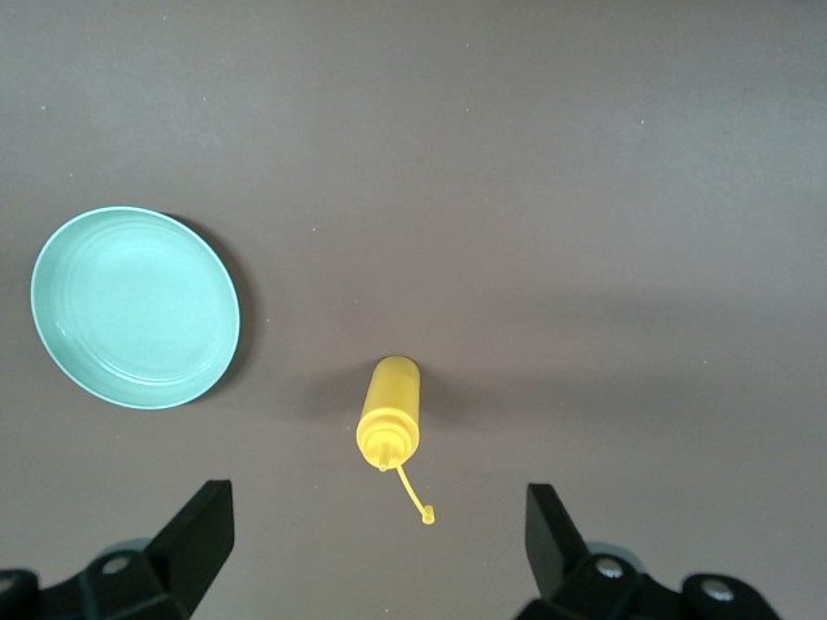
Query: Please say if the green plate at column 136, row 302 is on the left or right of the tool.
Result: left
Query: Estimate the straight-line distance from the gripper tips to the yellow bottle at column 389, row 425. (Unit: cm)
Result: about 20.5 centimeters
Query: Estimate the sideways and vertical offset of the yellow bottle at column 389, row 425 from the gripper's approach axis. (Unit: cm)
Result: left 0.7 centimeters and down 4.7 centimeters
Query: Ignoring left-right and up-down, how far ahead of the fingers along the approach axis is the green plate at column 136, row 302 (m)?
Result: about 0.335 meters
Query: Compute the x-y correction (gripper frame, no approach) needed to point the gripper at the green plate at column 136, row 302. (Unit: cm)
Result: left 26.3 centimeters and up 3.1 centimeters
